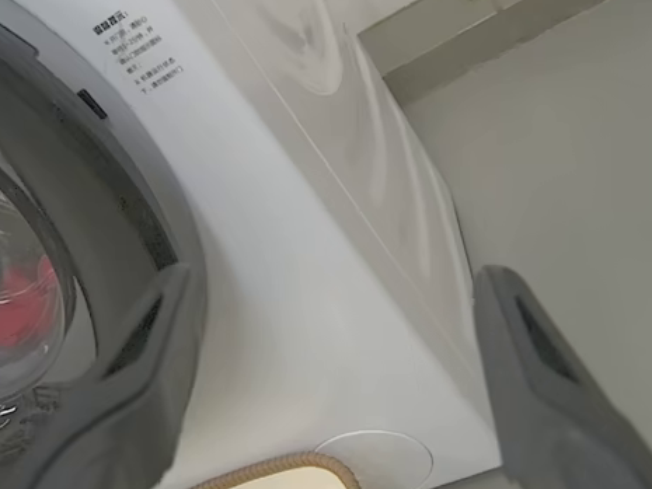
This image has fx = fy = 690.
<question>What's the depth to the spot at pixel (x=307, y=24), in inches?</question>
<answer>24.9</answer>
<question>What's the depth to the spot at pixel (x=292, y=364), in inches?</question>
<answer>21.3</answer>
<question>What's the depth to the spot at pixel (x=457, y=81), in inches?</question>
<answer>50.4</answer>
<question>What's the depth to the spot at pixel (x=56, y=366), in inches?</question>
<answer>21.3</answer>
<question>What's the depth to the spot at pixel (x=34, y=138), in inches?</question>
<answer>14.4</answer>
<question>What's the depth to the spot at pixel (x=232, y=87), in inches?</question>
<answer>15.9</answer>
